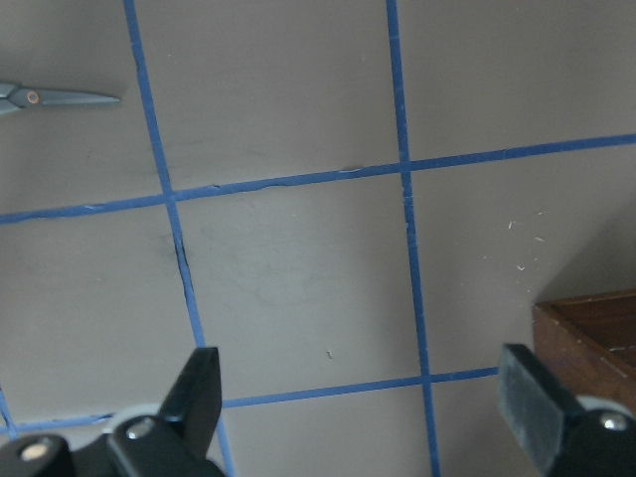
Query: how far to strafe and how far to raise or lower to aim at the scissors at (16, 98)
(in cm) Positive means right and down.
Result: (-31.1, -10.9)
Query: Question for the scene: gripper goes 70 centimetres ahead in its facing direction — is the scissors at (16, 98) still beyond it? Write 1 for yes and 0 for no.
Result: 0
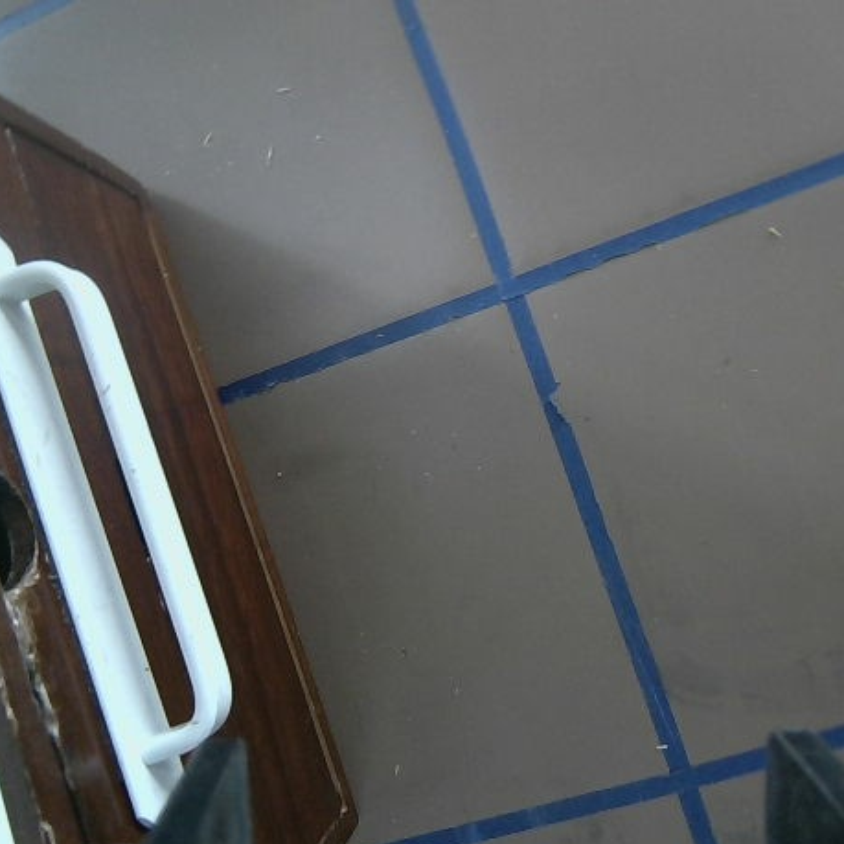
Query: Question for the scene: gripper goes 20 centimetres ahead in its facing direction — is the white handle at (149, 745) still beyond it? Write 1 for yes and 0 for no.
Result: 0
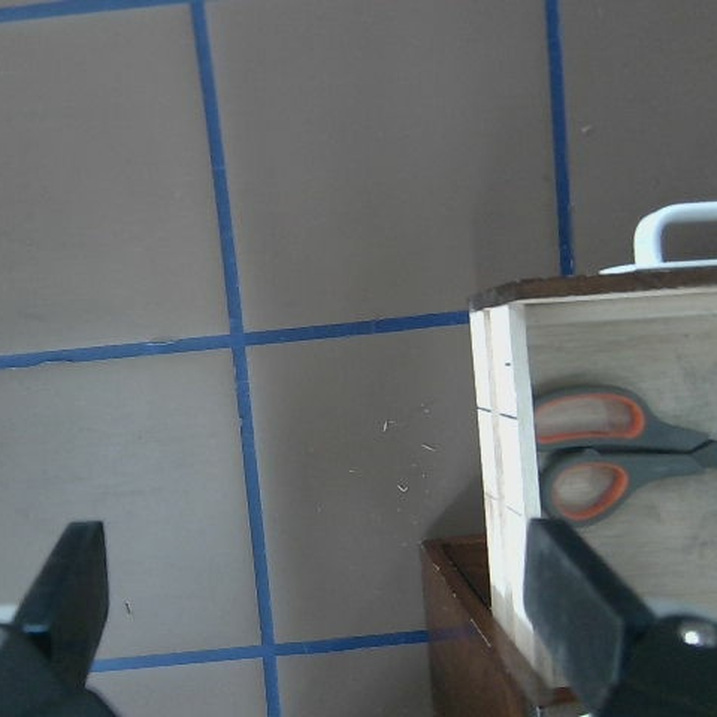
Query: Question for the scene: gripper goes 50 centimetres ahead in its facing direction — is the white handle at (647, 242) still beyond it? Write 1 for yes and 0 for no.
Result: 0
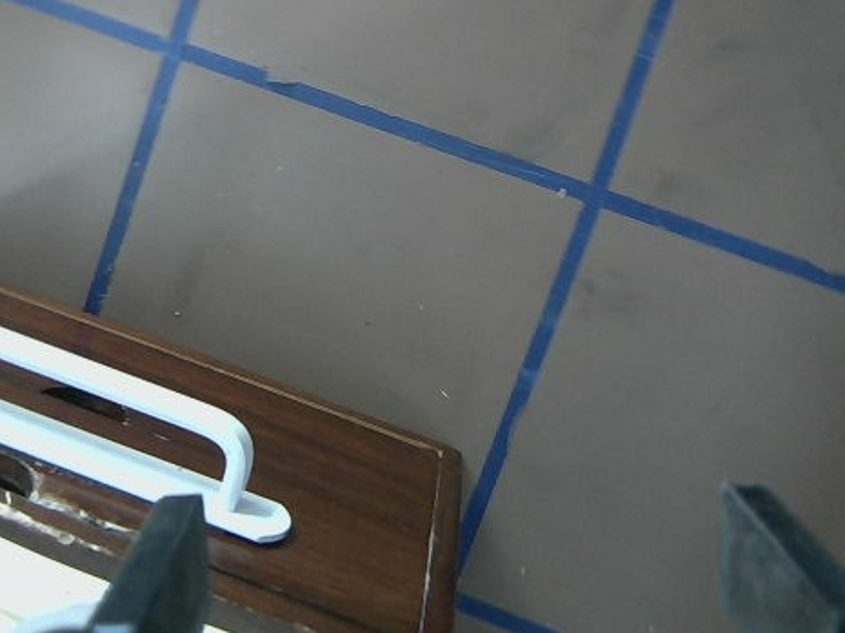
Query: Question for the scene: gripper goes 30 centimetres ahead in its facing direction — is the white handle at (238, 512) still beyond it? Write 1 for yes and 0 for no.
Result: 0
